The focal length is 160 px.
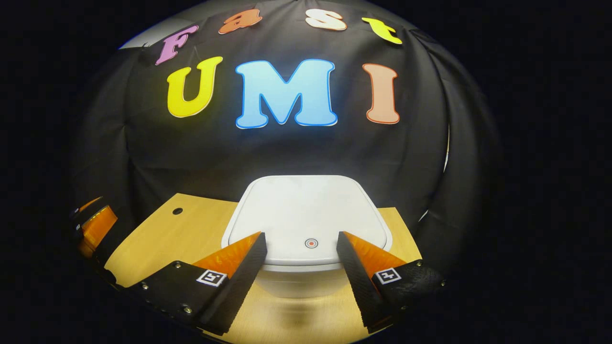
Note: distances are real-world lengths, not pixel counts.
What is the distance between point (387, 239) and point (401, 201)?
63.7cm

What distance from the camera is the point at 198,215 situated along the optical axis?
19.41 inches

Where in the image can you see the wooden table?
(172, 239)

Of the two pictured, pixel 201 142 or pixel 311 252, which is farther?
pixel 201 142

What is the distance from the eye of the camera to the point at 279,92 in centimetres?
42.8

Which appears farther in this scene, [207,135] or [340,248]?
[207,135]

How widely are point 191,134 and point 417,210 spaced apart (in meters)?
1.19

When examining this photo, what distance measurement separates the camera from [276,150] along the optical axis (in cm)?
52.3

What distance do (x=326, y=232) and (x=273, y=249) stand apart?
6.6 cm

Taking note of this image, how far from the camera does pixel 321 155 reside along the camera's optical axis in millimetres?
539

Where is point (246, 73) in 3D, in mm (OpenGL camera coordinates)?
(-188, 398, -387)

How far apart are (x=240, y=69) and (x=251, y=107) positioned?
0.18m

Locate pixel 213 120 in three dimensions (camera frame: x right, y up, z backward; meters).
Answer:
(-0.324, 0.232, -0.461)

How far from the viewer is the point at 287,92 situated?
0.43 meters

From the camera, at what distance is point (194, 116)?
0.44m

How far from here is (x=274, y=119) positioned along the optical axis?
1.543 feet

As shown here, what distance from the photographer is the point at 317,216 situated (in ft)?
0.64

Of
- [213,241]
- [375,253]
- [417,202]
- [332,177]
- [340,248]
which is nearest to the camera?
[375,253]

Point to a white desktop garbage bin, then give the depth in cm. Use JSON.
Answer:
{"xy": [306, 229], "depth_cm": 17.2}
